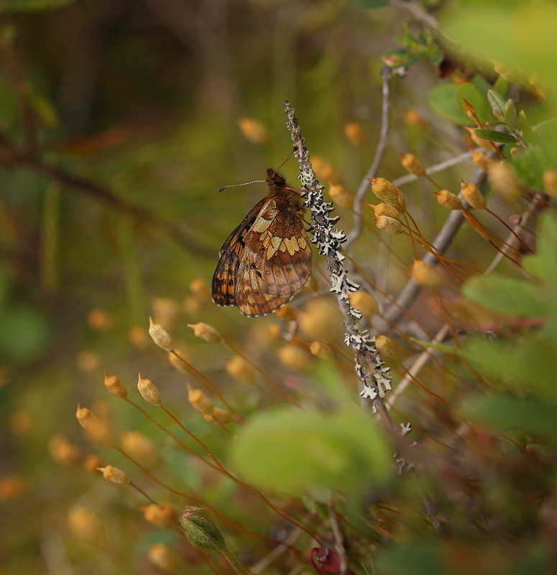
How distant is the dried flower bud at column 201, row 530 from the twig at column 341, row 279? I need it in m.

0.039

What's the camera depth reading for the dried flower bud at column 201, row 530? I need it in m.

0.095

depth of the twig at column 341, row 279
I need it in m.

0.097

